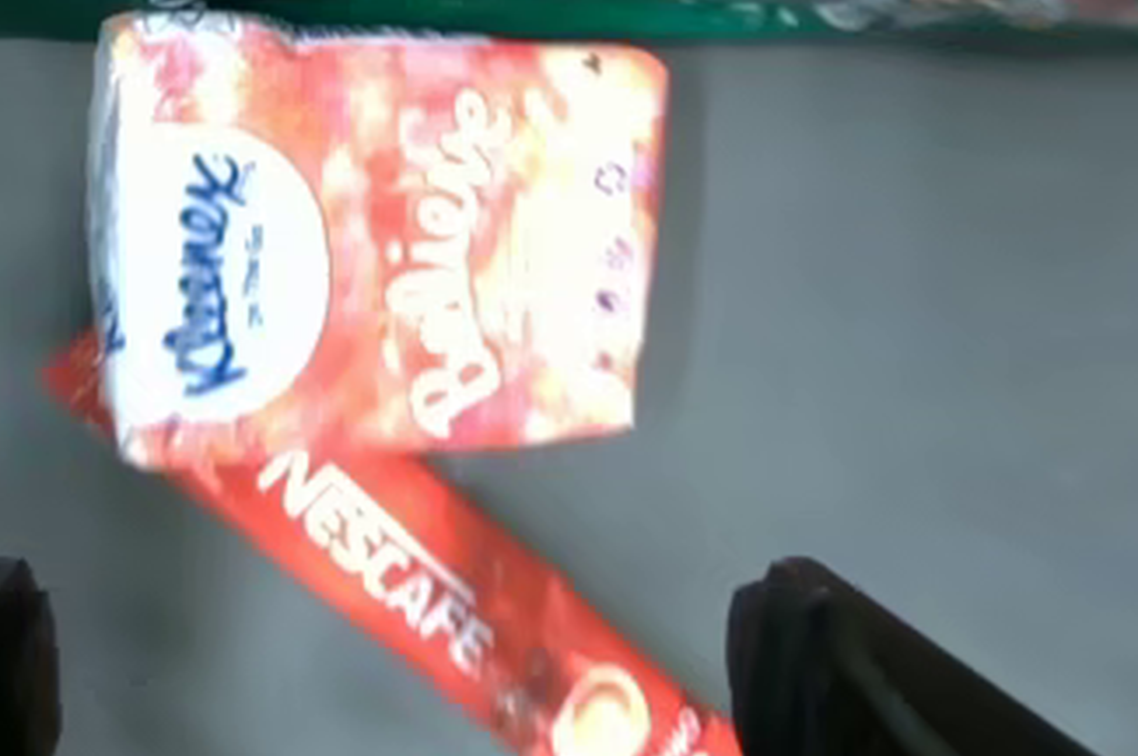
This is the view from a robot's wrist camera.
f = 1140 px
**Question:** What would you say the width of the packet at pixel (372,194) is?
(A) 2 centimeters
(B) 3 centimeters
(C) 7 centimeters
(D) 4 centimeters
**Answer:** C

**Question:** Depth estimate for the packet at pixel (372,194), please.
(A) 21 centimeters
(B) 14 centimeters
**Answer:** B

